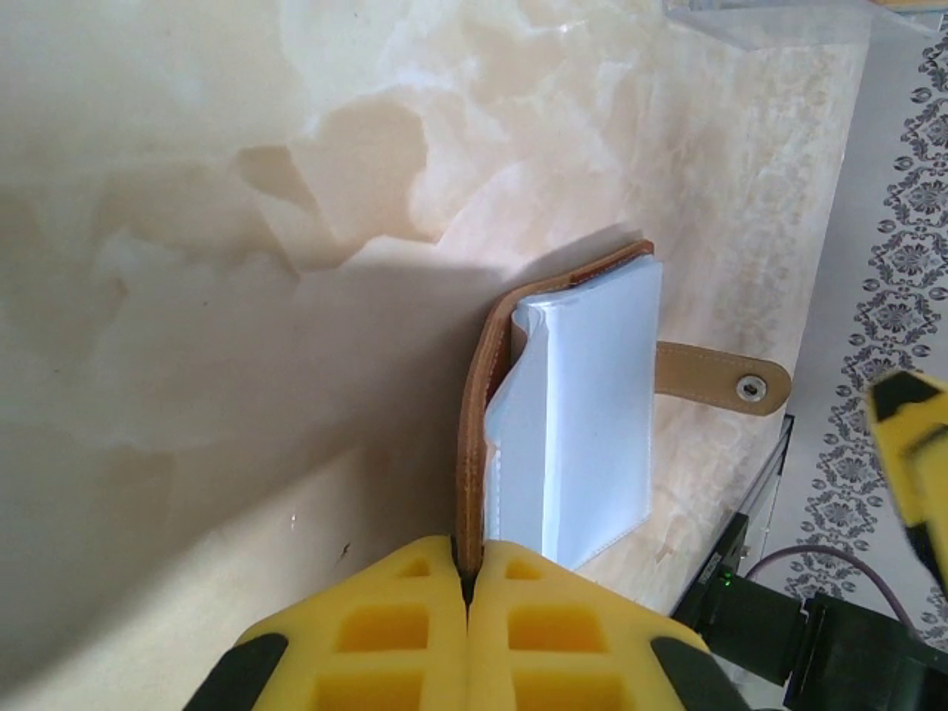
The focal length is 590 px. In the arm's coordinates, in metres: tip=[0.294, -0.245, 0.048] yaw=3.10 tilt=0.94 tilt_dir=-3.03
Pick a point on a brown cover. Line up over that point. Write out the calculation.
Brown cover: pixel (471, 430)
Spot straight below the gripper: (329, 503)
Offset right in the picture ≈ 0.017 m
Offset up in the picture ≈ 0.015 m
Picture right, in the arm's axes = (cos(yaw), sin(yaw)) = (cos(3.10), sin(3.10)) = (-0.999, 0.042)
Picture up, in the arm's axes = (-sin(yaw), cos(yaw)) = (-0.042, -0.999)
Move = offset right · picture right + offset up · picture up = 0.017 · (-0.999, 0.042) + 0.015 · (-0.042, -0.999) = (-0.018, -0.014) m
Target = tip + move = (0.294, -0.245) + (-0.018, -0.014) = (0.276, -0.259) m
Distance to move = √((-0.018)² + (-0.014)²) = 0.023 m
Already lined up (within 0.02 m)? 0.023 ≥ 0.02, so no
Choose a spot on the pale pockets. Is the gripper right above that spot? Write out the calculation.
Pale pockets: pixel (585, 415)
Spot straight below the gripper: (329, 503)
Offset right in the picture ≈ 0.075 m
Offset up in the picture ≈ -0.004 m
Picture right, in the arm's axes = (cos(yaw), sin(yaw)) = (cos(3.10), sin(3.10)) = (-0.999, 0.042)
Picture up, in the arm's axes = (-sin(yaw), cos(yaw)) = (-0.042, -0.999)
Move = offset right · picture right + offset up · picture up = 0.075 · (-0.999, 0.042) + (-0.004) · (-0.042, -0.999) = (-0.075, 0.007) m
Target = tip + move = (0.294, -0.245) + (-0.075, 0.007) = (0.219, -0.238) m
Distance to move = √((-0.075)² + 0.007²) = 0.075 m
Lined up (within 0.02 m)? 0.075 ≥ 0.02, so no
